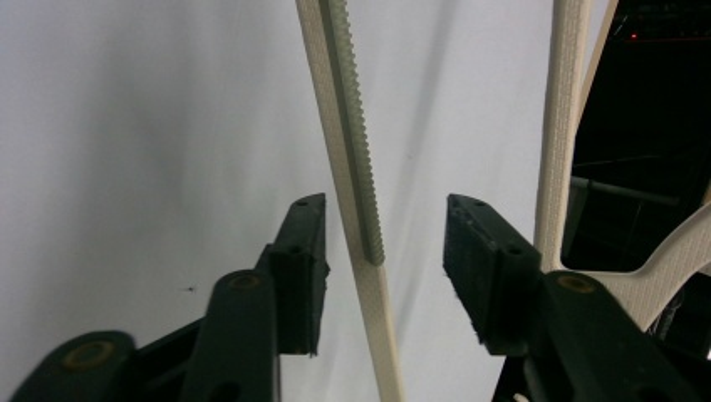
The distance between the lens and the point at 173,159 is 12.2 cm.
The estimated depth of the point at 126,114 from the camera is 10.9 cm.
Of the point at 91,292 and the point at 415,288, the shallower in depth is the point at 91,292.
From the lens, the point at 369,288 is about 10.2 cm away.
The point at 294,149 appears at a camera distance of 15.3 cm.
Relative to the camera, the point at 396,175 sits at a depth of 20.3 cm.
